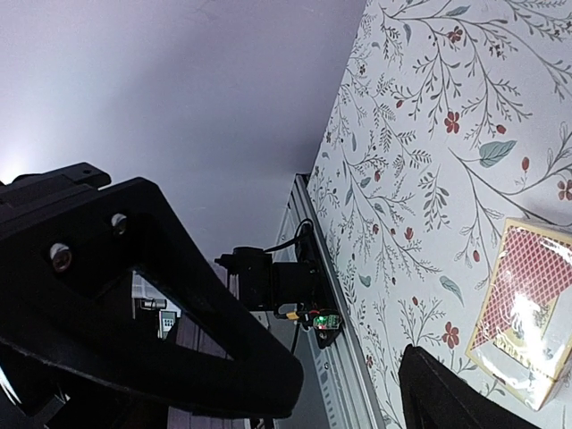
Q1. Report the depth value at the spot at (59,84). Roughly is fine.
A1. It's about 38 centimetres away.

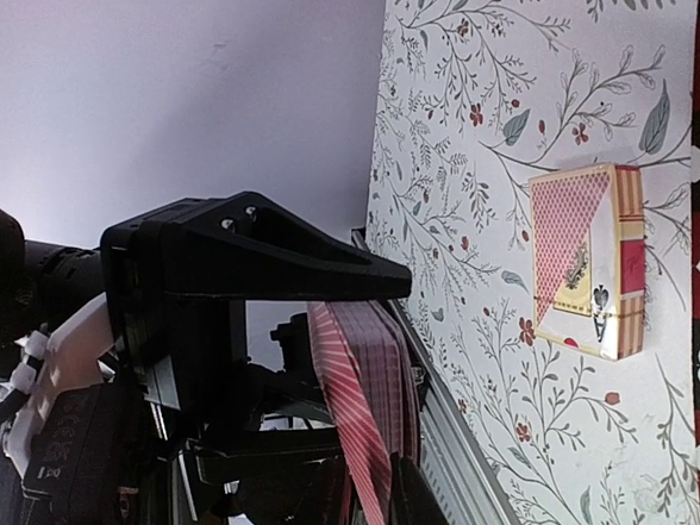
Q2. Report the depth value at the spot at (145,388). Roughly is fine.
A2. It's about 13 centimetres away.

